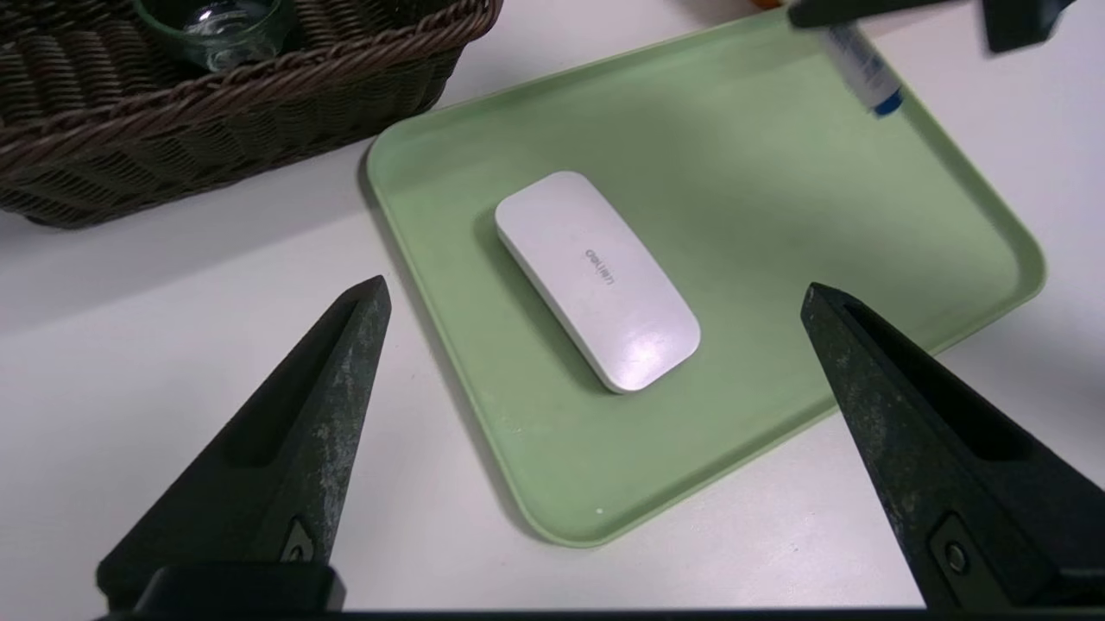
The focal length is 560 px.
Should I tell someone to clear more table space for the tray at column 777, row 216 than for the white flat case at column 596, row 278? Answer: yes
Would making a life-size cutout of the white flat case at column 596, row 278 as large as the tray at column 777, row 216 really is require scaling it up? Answer: yes
Someone directly behind the camera, looking where it looks, wants to face the tray at column 777, row 216. Should they turn right or left? Answer: right
